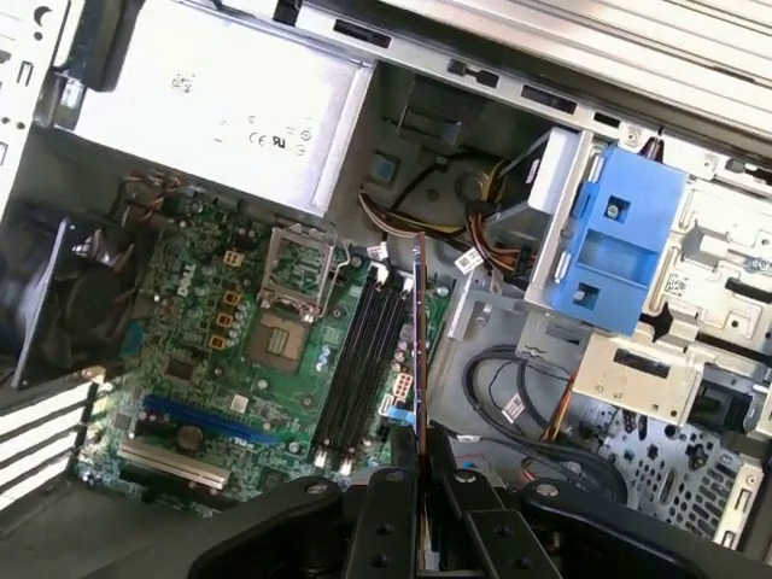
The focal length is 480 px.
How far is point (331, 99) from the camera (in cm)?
23.1
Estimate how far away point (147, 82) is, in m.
0.23
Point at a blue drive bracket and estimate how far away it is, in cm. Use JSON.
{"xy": [623, 240], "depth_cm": 22.4}
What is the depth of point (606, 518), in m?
0.10
